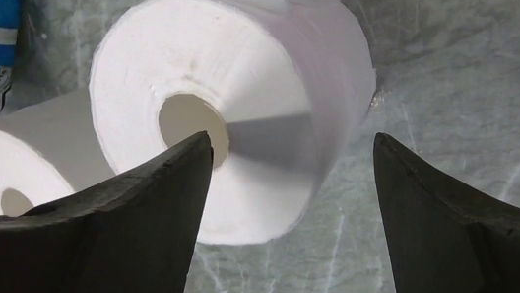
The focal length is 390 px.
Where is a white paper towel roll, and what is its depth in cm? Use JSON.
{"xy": [245, 56], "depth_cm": 13.6}
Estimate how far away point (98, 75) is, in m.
0.163
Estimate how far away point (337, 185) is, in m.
0.262
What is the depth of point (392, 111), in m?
0.232
